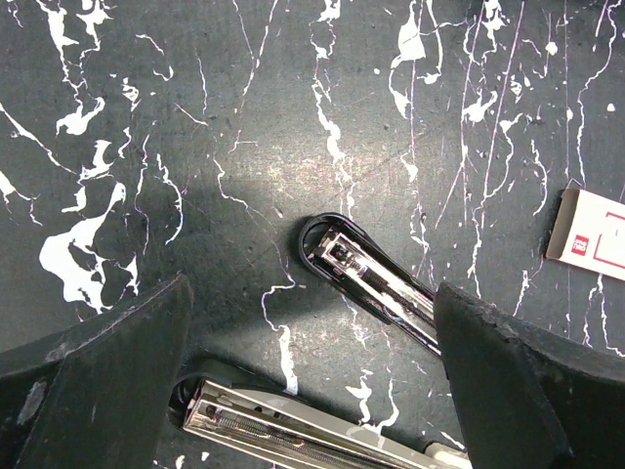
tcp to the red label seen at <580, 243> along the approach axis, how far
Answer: Along the tool axis, the red label seen at <580, 243> sits beyond the tool tip by 5.8 cm.
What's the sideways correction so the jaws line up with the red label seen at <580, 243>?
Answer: The lateral shift required before the jaws line up with the red label seen at <580, 243> is 14.2 cm to the right.
